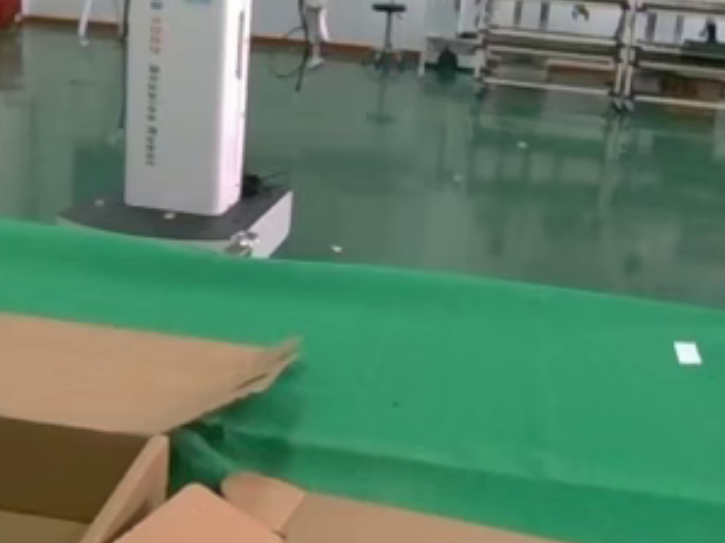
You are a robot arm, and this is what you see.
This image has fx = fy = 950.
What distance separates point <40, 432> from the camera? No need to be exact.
0.45 metres.
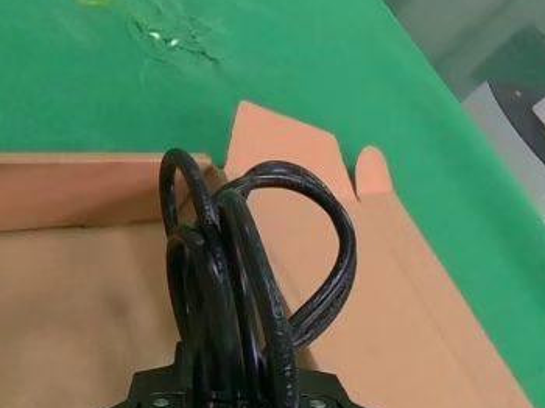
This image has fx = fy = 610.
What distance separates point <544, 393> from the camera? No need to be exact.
0.47 metres.
